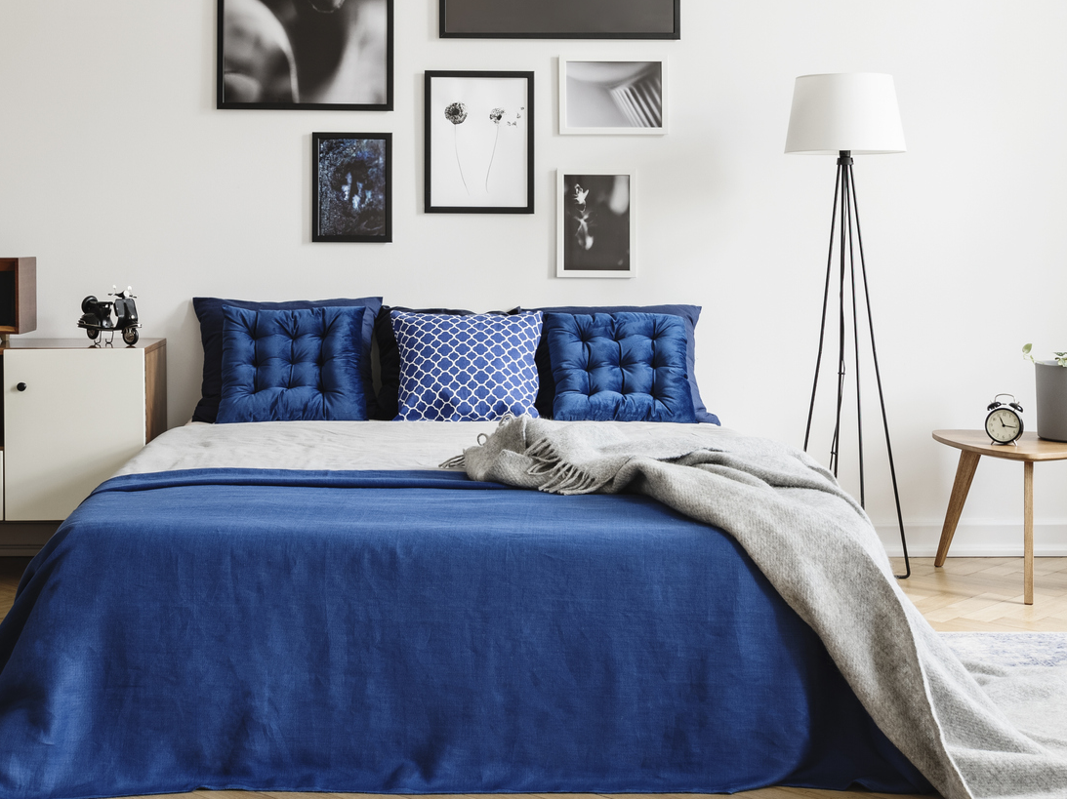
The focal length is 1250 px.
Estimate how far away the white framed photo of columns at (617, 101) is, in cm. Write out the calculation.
Endpoints: (558, 96), (663, 96)
Physical size ≈ 36.8 cm
Size in pixels = 663 − 558 = 105 px
Distance from the camera = focal length × physical size ÷ size in pixels = 1250 × 36.8 ÷ 105 = 438.1 cm
